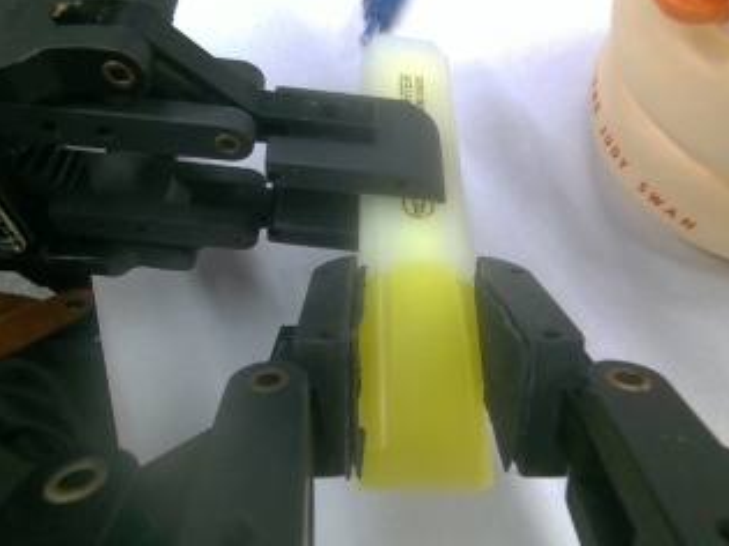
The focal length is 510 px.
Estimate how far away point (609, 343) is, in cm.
14.2
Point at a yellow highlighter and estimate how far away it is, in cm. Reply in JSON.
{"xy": [422, 408], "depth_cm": 7.6}
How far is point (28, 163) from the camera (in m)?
0.118
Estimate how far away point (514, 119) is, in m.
0.174
